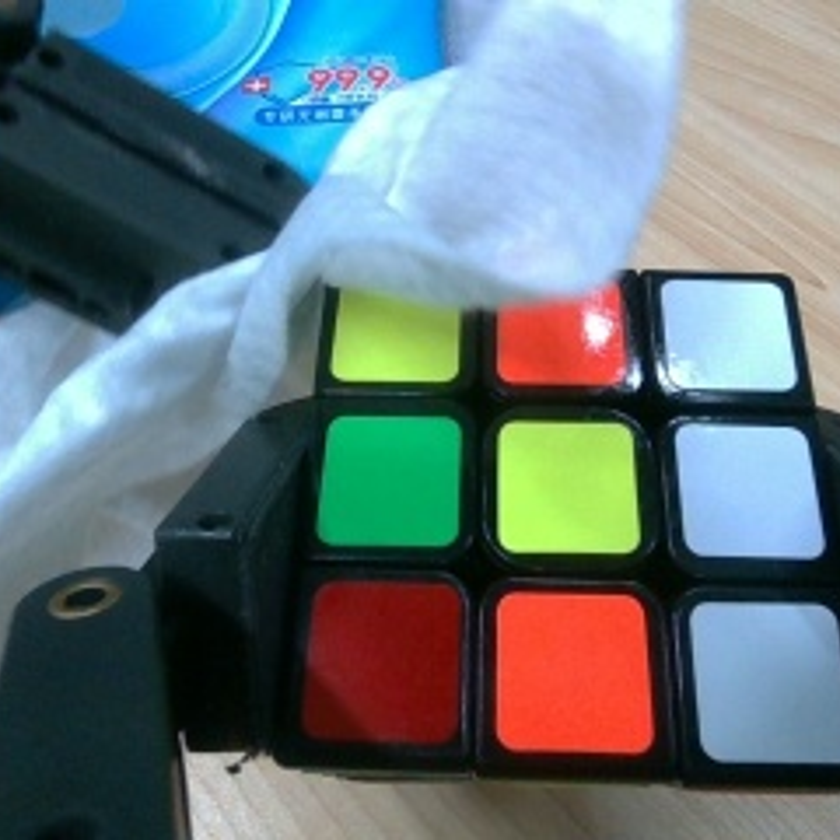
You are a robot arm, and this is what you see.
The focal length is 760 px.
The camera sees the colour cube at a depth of 7.2cm.
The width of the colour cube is 4.9cm.
